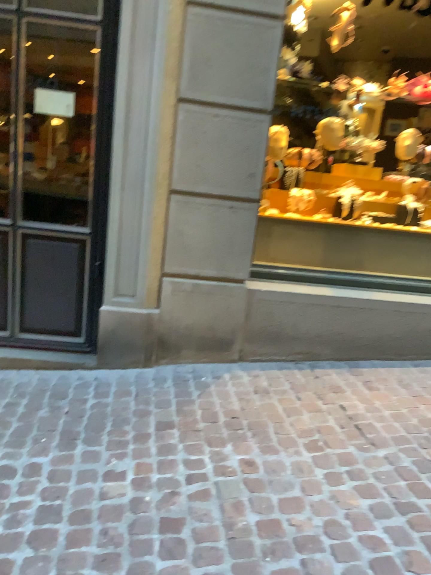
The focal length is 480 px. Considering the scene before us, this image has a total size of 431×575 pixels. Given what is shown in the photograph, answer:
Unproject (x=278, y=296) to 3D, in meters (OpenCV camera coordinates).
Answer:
(0.38, 0.09, 2.89)

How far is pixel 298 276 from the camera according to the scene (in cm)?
307

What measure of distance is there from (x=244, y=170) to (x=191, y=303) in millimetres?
828

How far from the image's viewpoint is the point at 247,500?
1.75m

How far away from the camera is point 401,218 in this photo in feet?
10.9

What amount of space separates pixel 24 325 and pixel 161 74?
165 centimetres

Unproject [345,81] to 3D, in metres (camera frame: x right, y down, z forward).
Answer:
(0.86, -1.31, 3.14)

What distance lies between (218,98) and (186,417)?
168 centimetres

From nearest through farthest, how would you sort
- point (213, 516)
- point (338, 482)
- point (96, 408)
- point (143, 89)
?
point (213, 516)
point (338, 482)
point (96, 408)
point (143, 89)

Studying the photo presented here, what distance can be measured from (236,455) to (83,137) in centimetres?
187

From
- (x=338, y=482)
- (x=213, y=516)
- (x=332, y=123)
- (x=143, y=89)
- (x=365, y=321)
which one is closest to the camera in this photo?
(x=213, y=516)

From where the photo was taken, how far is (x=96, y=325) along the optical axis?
9.23 ft

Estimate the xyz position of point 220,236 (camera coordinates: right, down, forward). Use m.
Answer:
(0.03, -0.26, 2.78)

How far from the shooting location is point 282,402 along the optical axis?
248 cm

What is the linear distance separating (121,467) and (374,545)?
0.97 m

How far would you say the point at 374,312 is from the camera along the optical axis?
299cm

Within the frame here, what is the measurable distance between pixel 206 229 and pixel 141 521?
63.1 inches

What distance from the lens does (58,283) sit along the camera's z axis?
2.85 meters

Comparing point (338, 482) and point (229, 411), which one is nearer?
point (338, 482)

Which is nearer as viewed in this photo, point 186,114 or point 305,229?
point 186,114

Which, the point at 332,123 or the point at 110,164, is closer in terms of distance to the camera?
the point at 110,164

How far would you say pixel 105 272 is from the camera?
2.74 metres

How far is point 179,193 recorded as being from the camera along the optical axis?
2701 millimetres
